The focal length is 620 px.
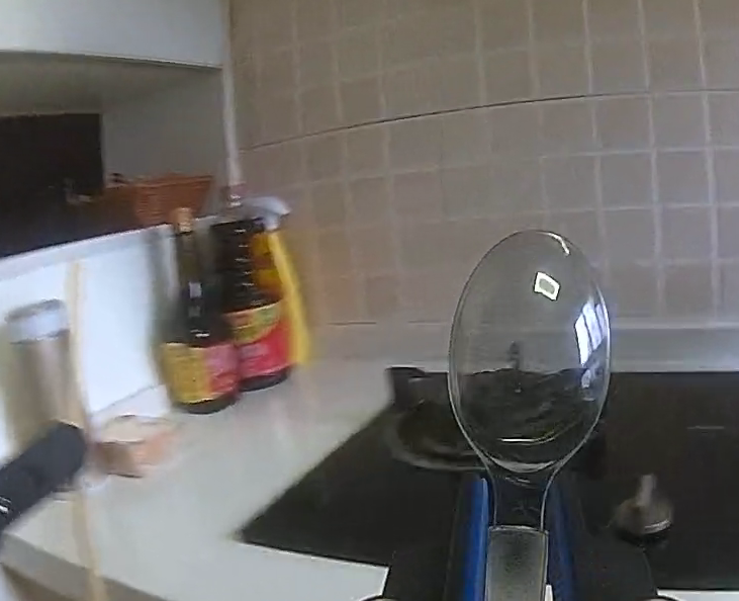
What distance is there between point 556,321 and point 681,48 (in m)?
0.735

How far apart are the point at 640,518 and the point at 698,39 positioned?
0.622 metres

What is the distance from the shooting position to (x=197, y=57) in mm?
931

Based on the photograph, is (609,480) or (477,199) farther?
(477,199)

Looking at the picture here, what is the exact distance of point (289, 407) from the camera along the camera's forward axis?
80.1 centimetres

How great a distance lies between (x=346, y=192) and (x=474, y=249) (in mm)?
222

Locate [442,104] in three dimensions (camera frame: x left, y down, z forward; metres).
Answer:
(-0.094, -0.279, 0.852)

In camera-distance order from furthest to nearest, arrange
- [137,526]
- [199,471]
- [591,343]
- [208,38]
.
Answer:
[208,38], [199,471], [137,526], [591,343]

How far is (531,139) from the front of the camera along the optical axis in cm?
80.3

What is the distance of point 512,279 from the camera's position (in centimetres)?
13.7

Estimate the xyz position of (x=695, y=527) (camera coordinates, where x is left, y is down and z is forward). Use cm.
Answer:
(-22.3, 16.0, 37.0)

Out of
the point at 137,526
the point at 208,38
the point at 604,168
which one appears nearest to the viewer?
the point at 137,526

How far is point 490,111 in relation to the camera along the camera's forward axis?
2.696 ft

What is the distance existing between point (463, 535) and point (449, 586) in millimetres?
13

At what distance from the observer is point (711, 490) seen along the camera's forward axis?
1.346 ft

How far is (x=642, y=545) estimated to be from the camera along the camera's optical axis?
368 millimetres

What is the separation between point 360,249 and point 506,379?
83.6 centimetres

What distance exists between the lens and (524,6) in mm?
770

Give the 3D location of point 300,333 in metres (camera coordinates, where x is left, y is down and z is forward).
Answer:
(0.111, 0.051, 0.990)

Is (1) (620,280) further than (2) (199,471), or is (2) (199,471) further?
(1) (620,280)

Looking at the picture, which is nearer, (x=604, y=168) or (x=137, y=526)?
(x=137, y=526)

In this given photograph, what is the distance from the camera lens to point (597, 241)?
2.583 ft

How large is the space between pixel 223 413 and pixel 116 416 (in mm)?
148
